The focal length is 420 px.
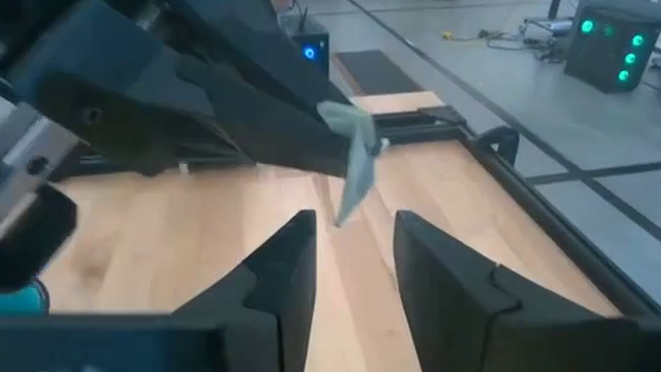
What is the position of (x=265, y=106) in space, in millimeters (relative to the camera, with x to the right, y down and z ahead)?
(-18, -21, 112)

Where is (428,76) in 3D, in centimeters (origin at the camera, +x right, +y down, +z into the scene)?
(73.7, -82.6, 314.8)

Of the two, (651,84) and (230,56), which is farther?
(651,84)

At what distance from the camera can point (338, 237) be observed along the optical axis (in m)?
0.463

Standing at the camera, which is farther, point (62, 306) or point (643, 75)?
point (643, 75)

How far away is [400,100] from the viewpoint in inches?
29.60

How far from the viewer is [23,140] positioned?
0.117 metres

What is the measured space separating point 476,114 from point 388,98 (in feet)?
6.669

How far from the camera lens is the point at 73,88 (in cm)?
10.0

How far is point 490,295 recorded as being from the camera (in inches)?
2.61

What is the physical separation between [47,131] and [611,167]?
2.475 metres

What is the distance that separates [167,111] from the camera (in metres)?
0.108

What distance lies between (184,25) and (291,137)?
42 mm

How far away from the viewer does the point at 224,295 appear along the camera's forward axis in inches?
2.49

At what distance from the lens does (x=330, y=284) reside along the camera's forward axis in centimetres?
40.6

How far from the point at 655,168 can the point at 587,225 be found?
0.699 m

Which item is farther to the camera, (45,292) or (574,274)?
(574,274)

